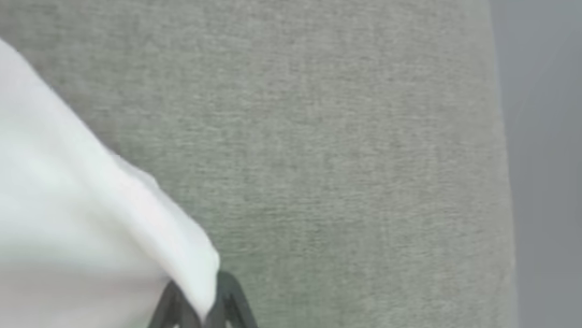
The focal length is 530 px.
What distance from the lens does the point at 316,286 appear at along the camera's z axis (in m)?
0.155

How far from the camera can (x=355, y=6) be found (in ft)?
0.586

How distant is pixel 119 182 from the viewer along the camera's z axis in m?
0.101

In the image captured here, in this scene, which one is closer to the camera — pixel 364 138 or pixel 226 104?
pixel 226 104

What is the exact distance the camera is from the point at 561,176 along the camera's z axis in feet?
2.454

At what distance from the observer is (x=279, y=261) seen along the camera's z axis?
149 mm

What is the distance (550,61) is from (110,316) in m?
0.778

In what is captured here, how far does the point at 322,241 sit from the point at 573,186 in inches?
27.28

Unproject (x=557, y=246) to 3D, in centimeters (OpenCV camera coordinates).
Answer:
(32.5, 10.4, 72.5)

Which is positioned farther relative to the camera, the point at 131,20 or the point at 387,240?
the point at 387,240

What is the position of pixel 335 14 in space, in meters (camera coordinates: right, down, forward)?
(0.013, -0.046, 0.173)

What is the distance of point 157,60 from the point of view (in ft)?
0.445

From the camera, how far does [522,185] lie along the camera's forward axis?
0.711 metres

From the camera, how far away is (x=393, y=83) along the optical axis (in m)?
0.182

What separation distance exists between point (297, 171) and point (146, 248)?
64 mm

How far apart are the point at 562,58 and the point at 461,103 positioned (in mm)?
665

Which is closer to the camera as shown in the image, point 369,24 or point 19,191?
point 19,191
